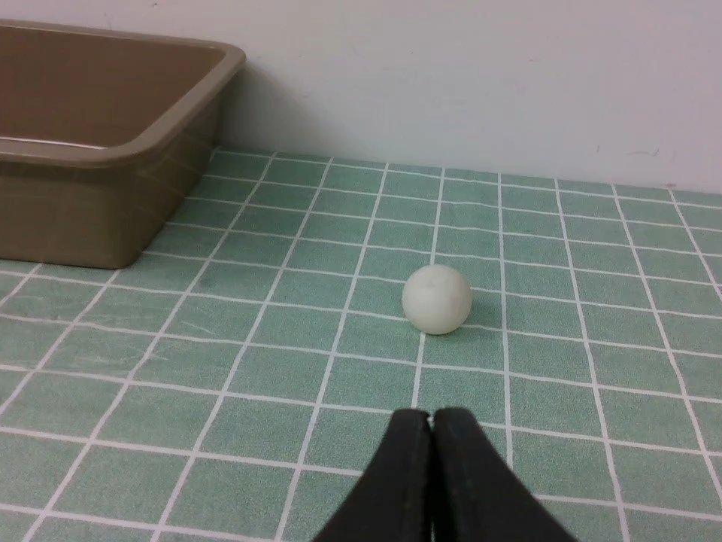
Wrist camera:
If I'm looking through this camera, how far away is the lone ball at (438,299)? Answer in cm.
38 centimetres

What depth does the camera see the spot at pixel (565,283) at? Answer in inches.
18 inches

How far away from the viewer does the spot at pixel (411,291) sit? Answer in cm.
39 centimetres

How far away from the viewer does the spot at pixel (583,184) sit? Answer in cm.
58 centimetres

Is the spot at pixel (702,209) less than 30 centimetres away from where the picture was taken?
No

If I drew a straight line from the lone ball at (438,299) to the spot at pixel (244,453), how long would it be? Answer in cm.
13 centimetres

